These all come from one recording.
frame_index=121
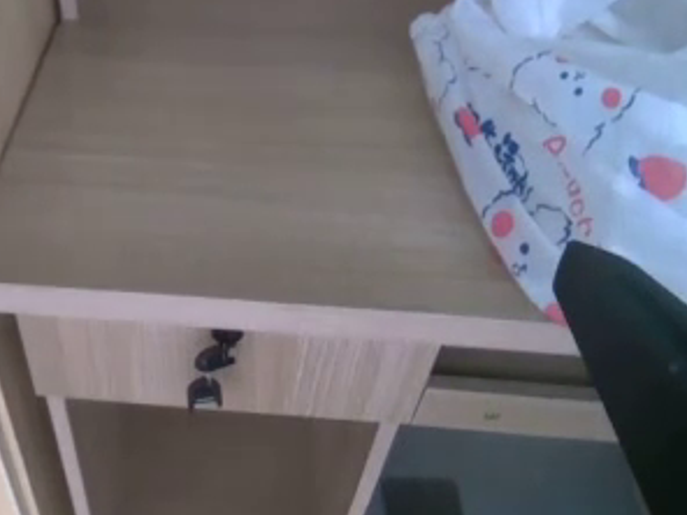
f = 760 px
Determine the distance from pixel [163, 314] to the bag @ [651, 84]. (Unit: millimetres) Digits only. 302
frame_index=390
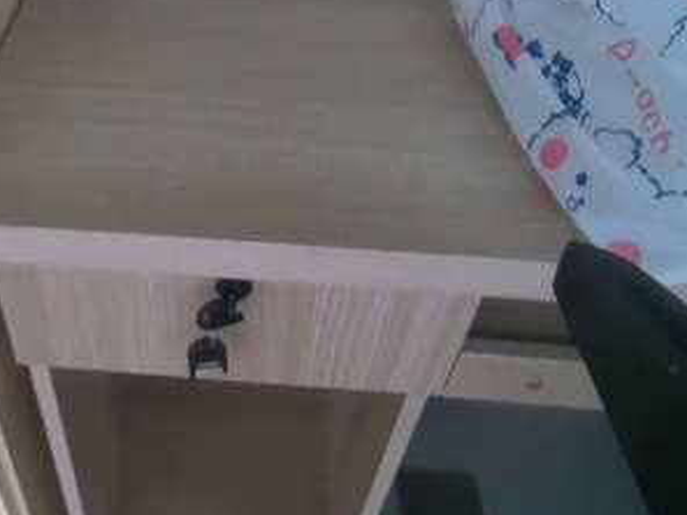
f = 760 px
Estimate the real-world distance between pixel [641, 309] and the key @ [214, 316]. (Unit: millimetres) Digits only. 336
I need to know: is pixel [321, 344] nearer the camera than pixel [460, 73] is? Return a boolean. True
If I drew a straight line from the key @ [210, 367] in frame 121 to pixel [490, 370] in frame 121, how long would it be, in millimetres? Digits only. 196
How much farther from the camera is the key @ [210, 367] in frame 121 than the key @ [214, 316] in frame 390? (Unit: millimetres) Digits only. 70
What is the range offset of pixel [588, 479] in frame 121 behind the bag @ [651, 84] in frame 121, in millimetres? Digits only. 766
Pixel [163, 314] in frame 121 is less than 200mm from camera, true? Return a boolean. False
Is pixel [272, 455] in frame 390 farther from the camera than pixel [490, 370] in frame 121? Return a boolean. True
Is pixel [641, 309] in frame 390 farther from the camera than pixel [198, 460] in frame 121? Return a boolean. False
